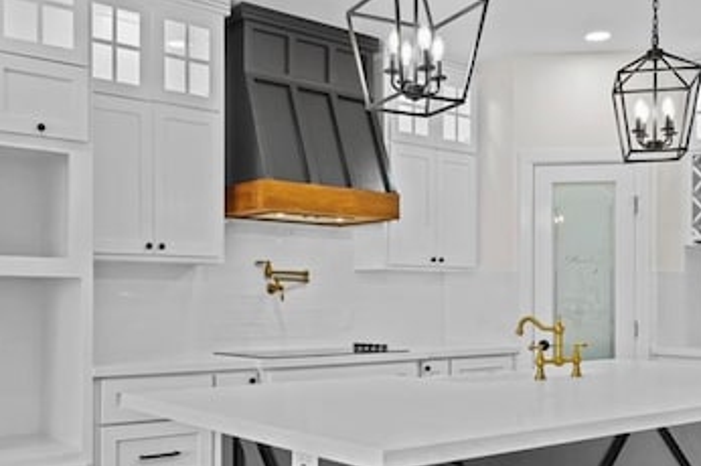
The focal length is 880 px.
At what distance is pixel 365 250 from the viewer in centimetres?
550

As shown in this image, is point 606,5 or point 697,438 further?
point 606,5

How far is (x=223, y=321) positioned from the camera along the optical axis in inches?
195

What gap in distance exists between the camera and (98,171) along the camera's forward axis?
4243mm

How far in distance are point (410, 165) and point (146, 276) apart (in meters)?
1.84

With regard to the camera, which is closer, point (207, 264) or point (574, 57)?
point (207, 264)

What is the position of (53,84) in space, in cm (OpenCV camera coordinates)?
(-121, -60, 376)

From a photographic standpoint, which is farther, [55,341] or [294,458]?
[55,341]

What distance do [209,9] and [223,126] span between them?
0.60m

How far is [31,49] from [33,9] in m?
0.17

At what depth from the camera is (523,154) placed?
5.92 meters

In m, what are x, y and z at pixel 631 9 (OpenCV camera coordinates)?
(1.55, -1.23, 4.90)

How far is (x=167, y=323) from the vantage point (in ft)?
15.5

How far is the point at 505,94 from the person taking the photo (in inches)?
235

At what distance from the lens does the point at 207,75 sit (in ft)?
15.3

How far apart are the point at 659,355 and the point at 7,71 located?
4.21m

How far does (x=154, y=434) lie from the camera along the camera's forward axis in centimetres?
399

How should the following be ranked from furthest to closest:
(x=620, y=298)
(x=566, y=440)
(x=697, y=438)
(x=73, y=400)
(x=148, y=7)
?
1. (x=620, y=298)
2. (x=148, y=7)
3. (x=73, y=400)
4. (x=697, y=438)
5. (x=566, y=440)

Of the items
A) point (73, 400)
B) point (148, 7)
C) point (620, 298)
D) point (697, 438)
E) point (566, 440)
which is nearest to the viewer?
point (566, 440)

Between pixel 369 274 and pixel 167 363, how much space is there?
181cm

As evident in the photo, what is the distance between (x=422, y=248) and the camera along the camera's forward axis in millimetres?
5643

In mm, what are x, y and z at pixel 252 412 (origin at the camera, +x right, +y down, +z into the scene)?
(-253, 465, 2278)

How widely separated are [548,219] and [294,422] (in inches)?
162
